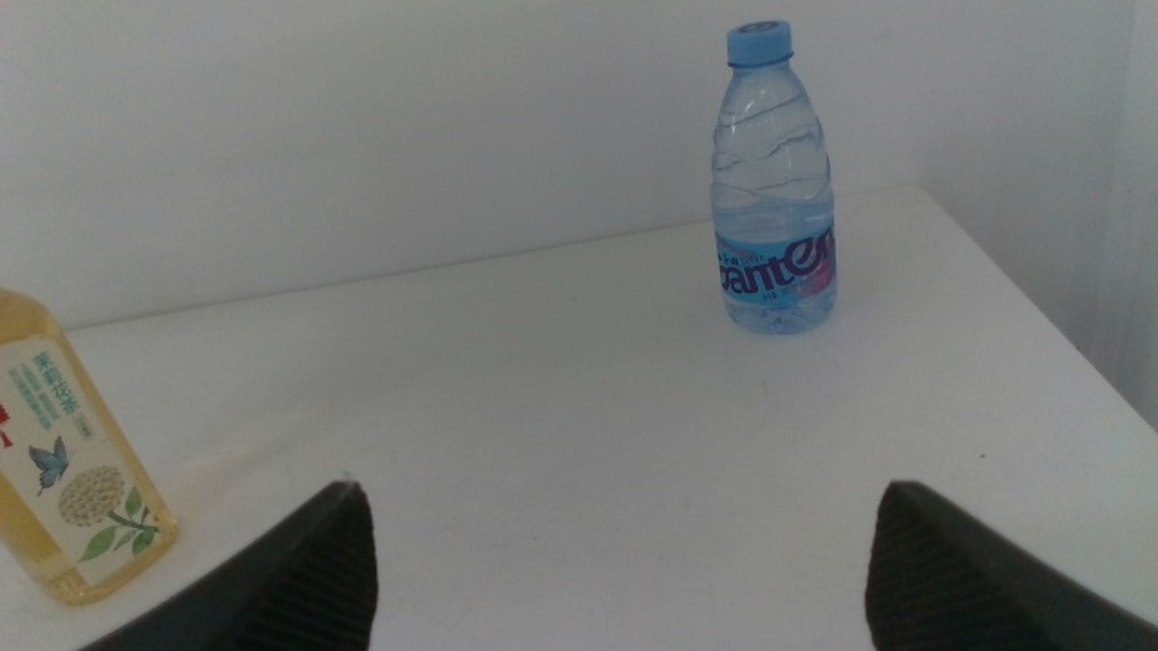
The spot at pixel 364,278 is 0 mm above the table.
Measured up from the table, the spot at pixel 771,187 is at 88 mm.
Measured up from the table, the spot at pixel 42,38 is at 217 mm.
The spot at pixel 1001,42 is 96 mm above the table.
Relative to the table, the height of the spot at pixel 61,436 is 78 mm.
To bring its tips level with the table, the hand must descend 162 mm.
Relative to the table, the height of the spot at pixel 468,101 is 123 mm.
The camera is 247 mm above the table.
